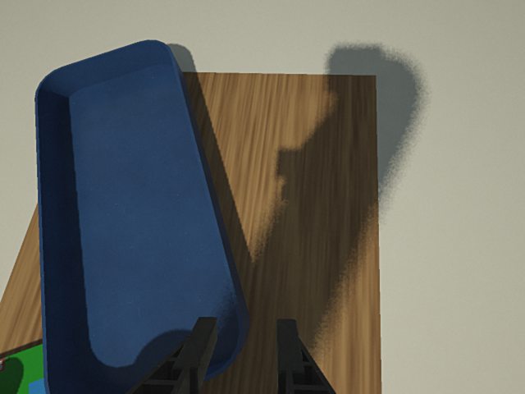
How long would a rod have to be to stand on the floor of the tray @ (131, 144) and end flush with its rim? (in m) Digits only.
0.03
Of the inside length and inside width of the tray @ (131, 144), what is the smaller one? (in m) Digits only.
0.15
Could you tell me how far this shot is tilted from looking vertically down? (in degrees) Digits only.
19
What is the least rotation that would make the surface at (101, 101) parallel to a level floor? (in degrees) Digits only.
0
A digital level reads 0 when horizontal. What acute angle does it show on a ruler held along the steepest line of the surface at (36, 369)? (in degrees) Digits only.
0
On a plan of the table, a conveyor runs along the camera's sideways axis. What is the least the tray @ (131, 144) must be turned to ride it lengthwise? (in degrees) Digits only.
73
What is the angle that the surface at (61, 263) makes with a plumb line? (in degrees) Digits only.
0
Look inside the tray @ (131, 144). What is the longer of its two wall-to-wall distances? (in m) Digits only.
0.34
